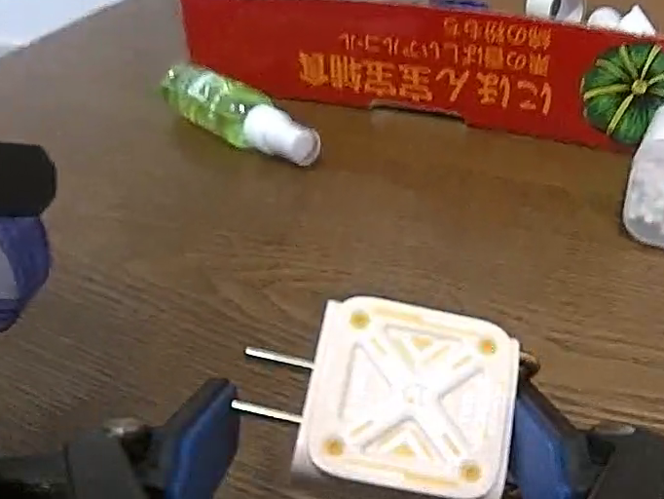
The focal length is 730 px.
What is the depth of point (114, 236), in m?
0.33
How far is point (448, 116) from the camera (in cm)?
42.5
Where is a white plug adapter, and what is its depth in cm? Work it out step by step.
Location: (413, 409)
Opposite edges: (308, 379), (513, 419)
Size in the image = √((513 − 308)² + (419 − 379)²) = 209 px
True size ≈ 3.5 cm
Distance from the camera = focal length × true size / size in the image = 730 × 3.5 / 209 = 12.2 cm
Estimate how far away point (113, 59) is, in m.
0.55
